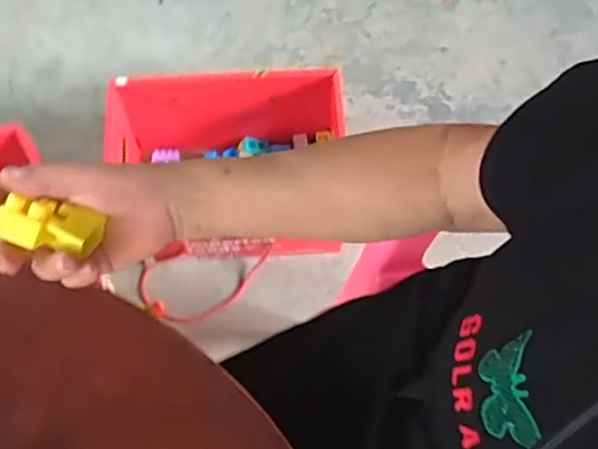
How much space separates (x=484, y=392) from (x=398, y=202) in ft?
0.496

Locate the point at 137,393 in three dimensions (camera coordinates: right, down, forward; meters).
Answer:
(-0.120, 0.126, 0.472)

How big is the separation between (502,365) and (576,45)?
119.0 cm

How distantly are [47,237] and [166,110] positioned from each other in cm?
68.0

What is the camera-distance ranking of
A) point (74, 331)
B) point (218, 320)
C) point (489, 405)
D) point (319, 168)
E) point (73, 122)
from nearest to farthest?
point (489, 405), point (319, 168), point (74, 331), point (218, 320), point (73, 122)

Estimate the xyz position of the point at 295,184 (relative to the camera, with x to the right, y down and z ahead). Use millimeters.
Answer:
(-2, -28, 438)

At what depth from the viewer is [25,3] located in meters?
1.276

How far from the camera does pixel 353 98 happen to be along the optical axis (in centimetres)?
125.8

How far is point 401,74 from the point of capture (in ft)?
4.138

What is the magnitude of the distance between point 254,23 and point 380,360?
0.966 metres

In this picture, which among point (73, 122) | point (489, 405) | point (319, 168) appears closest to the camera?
point (489, 405)

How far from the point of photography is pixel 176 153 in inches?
45.87

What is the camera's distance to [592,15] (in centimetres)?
131.9

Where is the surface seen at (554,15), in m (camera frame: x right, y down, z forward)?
(0.531, -0.434, 1.326)

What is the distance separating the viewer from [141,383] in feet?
1.553

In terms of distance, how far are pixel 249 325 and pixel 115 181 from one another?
0.684m

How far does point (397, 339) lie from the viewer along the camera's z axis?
0.509 meters

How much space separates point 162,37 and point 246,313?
0.602 meters

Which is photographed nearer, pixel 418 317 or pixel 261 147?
pixel 418 317

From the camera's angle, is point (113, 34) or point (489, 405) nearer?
point (489, 405)

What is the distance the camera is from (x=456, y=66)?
50.03 inches

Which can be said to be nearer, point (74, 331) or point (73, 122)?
point (74, 331)

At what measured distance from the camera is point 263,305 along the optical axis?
1.082m
